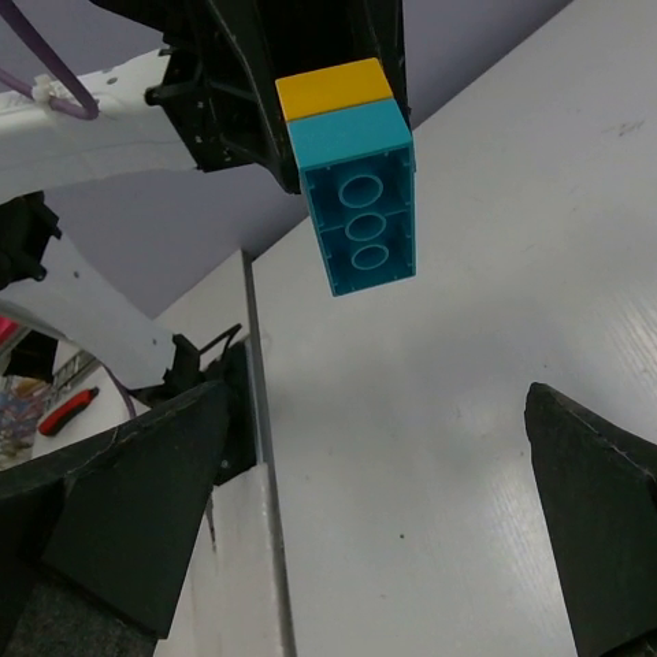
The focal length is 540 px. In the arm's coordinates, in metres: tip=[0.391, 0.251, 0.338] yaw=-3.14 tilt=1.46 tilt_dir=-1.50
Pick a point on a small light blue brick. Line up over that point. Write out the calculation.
Small light blue brick: pixel (353, 153)
Spot straight below the gripper: (648, 557)
Gap right in the picture ≈ 0.020 m (measured in the arm's xy plane; from this camera angle, the point appears left of the landing spot)
Gap up in the picture ≈ 0.047 m
Picture right, in the arm's axes = (cos(yaw), sin(yaw)) = (cos(-3.14), sin(-3.14)) = (-1.000, -0.002)
Picture up, in the arm's axes = (-sin(yaw), cos(yaw)) = (0.002, -1.000)
Move = gap right * picture right + gap up * picture up = 0.020 * (-1.000, -0.002) + 0.047 * (0.002, -1.000) = (-0.020, -0.047) m
New position = tip + move = (0.391, 0.251) + (-0.020, -0.047) = (0.371, 0.204) m
Length of the move = sqrt((-0.020)^2 + (-0.047)^2) = 0.051 m
Lined up already (within 0.02 m)? 0.051 >= 0.02, so no
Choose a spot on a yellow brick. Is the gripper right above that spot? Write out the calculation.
Yellow brick: pixel (348, 85)
Spot straight below the gripper: (648, 557)
Gap right in the picture ≈ 0.018 m (measured in the arm's xy plane; from this camera angle, the point appears left of the landing spot)
Gap up in the picture ≈ 0.075 m
Picture right, in the arm's axes = (cos(yaw), sin(yaw)) = (cos(-3.14), sin(-3.14)) = (-1.000, -0.002)
Picture up, in the arm's axes = (-sin(yaw), cos(yaw)) = (0.002, -1.000)
Move = gap right * picture right + gap up * picture up = 0.018 * (-1.000, -0.002) + 0.075 * (0.002, -1.000) = (-0.018, -0.075) m
New position = tip + move = (0.391, 0.251) + (-0.018, -0.075) = (0.373, 0.176) m
Length of the move = sqrt((-0.018)^2 + (-0.075)^2) = 0.077 m
Lined up (within 0.02 m)? 0.077 >= 0.02, so no
